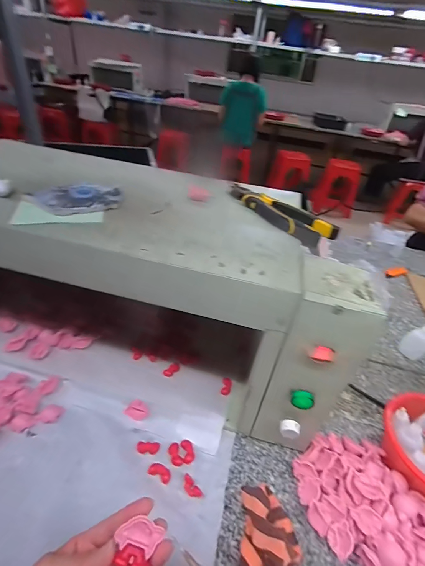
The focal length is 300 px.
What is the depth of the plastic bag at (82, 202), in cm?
38.4
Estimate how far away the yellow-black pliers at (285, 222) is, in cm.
41.4
